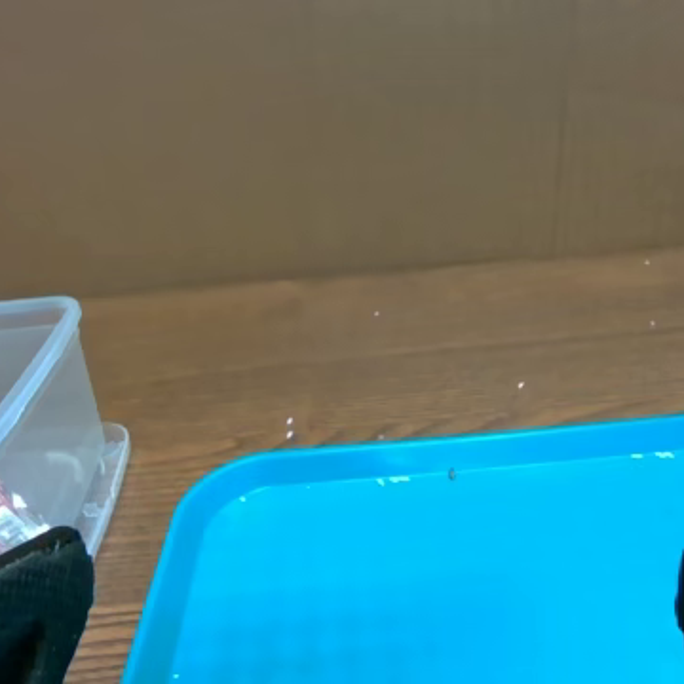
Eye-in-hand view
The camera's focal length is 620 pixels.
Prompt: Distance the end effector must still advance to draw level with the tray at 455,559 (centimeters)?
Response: 15.5cm forward.

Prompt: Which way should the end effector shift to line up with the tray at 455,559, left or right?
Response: Right, as far as I can tell.

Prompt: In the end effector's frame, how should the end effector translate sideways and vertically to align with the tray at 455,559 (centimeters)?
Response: You'd move 3.3cm right and 15.7cm down.

